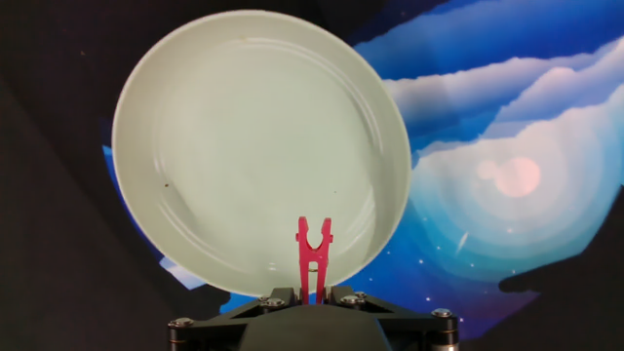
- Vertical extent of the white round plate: 0.03 m.
